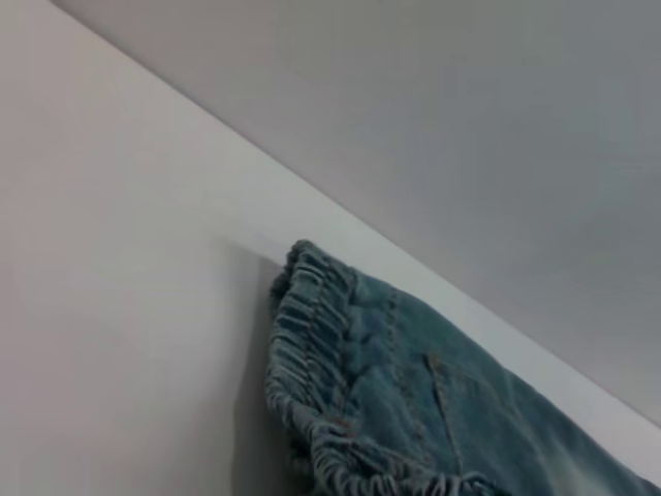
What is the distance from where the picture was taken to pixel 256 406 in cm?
28.6

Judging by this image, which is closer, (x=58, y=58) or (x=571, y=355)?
(x=58, y=58)

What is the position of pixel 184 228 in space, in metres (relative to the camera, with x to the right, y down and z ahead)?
(-0.074, -0.011, 0.335)

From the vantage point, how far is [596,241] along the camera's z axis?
20.36 inches

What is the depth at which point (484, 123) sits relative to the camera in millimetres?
429

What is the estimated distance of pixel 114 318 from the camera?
0.845 ft

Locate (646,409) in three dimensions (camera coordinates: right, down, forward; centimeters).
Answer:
(36.5, 18.1, 72.3)

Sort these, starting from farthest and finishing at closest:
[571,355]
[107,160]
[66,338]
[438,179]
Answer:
[571,355], [438,179], [107,160], [66,338]

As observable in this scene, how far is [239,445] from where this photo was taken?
0.867 ft

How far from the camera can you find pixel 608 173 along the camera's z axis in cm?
46.4

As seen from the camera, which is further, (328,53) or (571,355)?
(571,355)

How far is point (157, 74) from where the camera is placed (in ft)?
1.30

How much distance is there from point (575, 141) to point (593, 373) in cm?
32.6

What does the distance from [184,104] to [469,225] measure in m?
0.24

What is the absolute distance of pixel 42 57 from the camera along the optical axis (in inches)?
13.19

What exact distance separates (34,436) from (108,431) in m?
0.03

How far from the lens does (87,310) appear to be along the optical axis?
250 mm

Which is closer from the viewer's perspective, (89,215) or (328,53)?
(89,215)

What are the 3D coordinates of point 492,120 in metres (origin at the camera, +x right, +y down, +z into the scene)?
(0.113, -0.088, 0.428)

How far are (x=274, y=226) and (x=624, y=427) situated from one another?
481 mm

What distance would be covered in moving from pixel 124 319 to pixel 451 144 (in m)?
0.27

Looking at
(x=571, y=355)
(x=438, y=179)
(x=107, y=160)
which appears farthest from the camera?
(x=571, y=355)

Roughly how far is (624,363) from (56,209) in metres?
0.59
